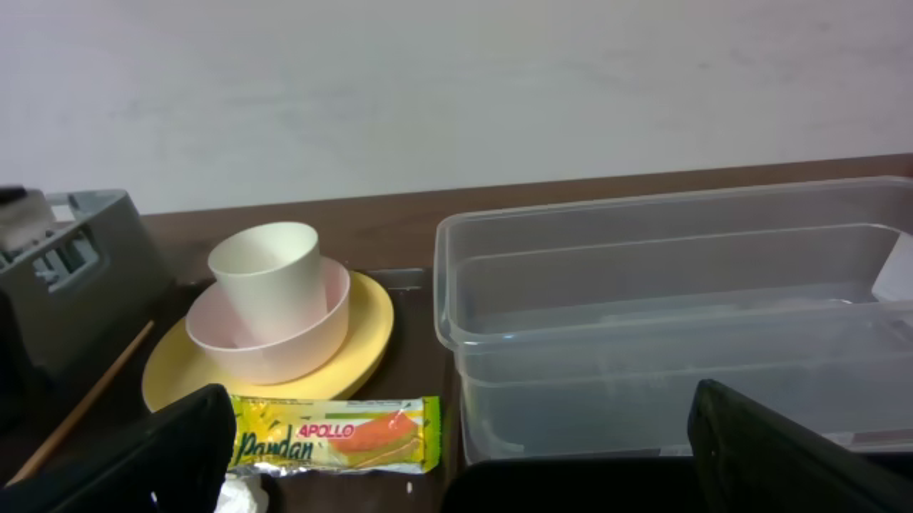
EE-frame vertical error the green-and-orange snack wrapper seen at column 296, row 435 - down 137 mm
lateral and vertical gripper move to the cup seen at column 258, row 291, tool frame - left 127 mm, down 76 mm
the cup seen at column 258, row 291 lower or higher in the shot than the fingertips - higher
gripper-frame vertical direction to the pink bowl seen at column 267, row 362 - down
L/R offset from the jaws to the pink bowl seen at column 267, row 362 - left 126 mm
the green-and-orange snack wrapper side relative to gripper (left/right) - left
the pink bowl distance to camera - 313 mm
